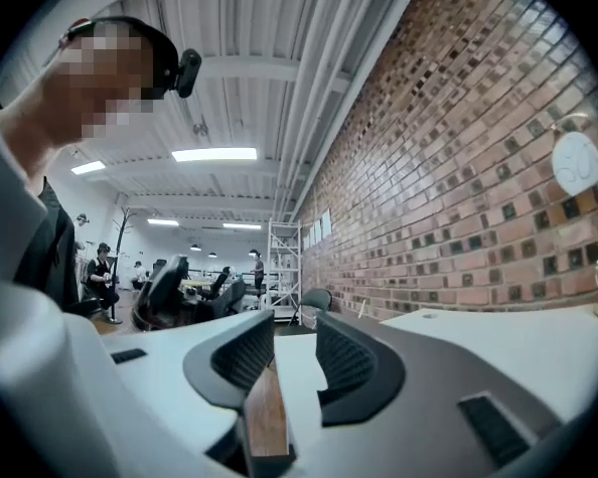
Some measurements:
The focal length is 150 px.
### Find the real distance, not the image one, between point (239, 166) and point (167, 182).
84.9in

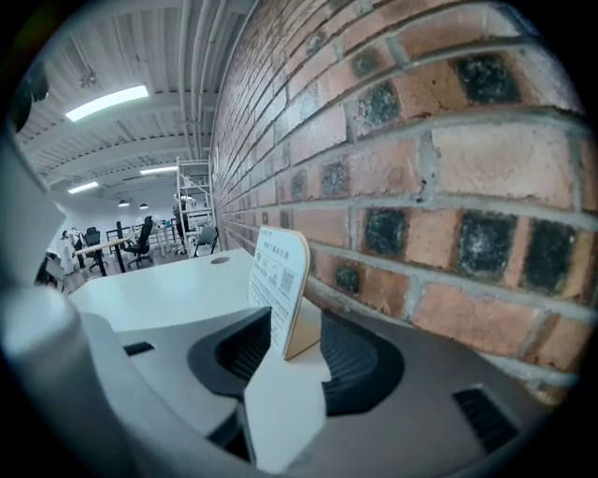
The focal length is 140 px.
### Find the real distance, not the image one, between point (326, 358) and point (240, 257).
15.4in

